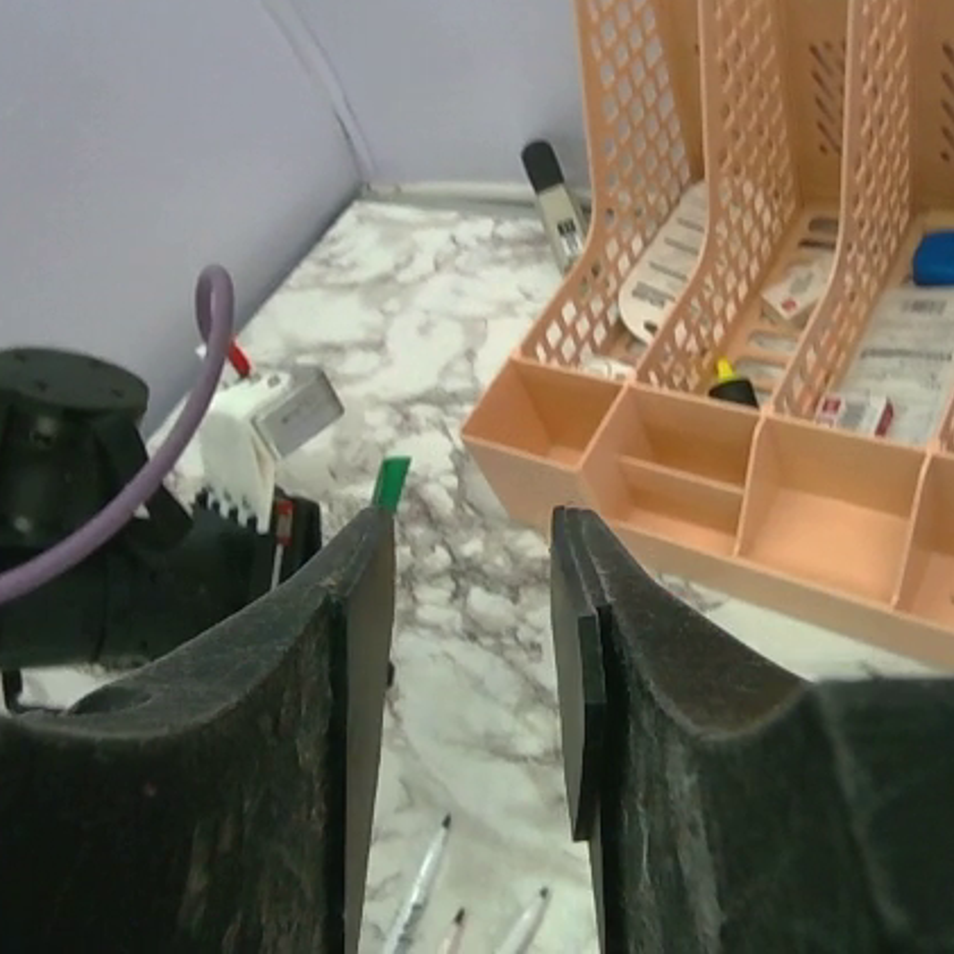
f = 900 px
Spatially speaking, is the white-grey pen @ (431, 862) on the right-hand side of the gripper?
No
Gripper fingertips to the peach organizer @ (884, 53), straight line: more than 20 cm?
Yes
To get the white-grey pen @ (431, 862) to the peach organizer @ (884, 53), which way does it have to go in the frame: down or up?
Up
